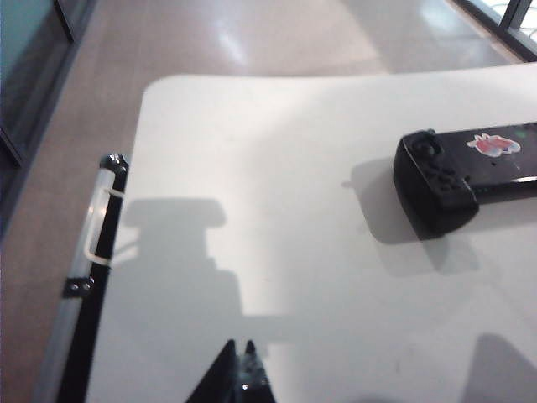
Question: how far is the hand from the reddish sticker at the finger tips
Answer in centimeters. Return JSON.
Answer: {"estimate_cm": 38.2}

